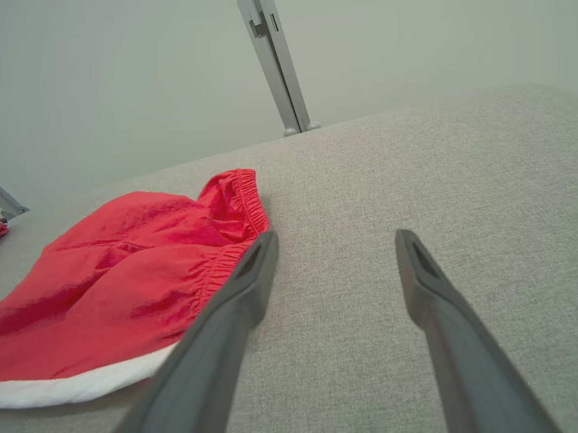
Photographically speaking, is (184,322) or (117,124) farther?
(117,124)

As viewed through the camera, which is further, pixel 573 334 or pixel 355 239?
pixel 355 239

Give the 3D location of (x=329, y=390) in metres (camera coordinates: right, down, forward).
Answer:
(0.025, 0.109, 0.183)

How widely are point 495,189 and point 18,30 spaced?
103.1 centimetres

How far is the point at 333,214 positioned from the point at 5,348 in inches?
11.89

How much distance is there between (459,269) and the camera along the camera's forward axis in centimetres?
20.4

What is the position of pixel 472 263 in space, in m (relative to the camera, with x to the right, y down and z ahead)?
(0.135, 0.035, 0.203)

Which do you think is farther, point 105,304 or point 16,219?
point 16,219

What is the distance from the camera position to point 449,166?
287 mm

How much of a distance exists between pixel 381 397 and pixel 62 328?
0.853 feet

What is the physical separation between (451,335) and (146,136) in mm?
960

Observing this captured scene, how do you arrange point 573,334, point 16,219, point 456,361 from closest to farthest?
point 456,361 → point 573,334 → point 16,219

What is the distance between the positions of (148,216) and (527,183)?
0.35 m

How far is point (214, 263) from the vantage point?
0.720ft

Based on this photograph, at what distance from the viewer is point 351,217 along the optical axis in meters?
0.28

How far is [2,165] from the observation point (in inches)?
38.74

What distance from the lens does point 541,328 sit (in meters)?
0.16

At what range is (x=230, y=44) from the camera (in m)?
0.71

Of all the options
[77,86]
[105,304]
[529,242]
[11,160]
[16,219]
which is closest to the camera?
[529,242]

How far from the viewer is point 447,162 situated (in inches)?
11.52

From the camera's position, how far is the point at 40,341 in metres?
0.26

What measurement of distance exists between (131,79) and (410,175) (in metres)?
0.77

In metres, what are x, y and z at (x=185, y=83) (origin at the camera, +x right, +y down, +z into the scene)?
(-0.258, -0.335, 0.776)
